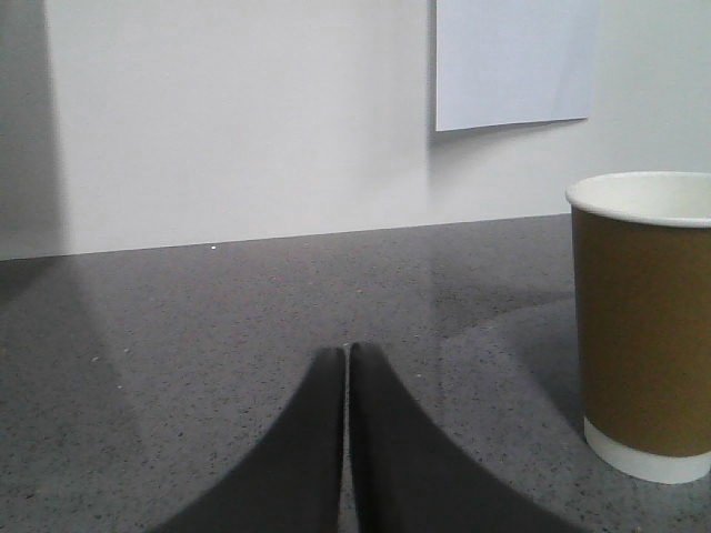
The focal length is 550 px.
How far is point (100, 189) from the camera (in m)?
0.633
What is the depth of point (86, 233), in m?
0.648
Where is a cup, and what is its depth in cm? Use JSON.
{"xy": [643, 323], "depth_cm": 23.2}
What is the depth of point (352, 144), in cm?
63.2
